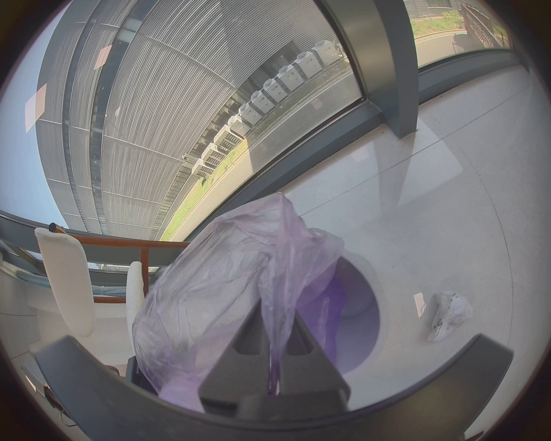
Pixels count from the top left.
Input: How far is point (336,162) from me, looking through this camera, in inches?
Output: 16.9 in
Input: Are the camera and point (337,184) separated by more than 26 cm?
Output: Yes
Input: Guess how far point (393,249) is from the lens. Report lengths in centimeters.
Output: 30.2 cm
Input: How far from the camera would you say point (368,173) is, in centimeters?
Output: 36.3 cm
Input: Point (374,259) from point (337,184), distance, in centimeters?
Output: 23.5 cm
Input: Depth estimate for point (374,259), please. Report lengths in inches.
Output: 13.0 in
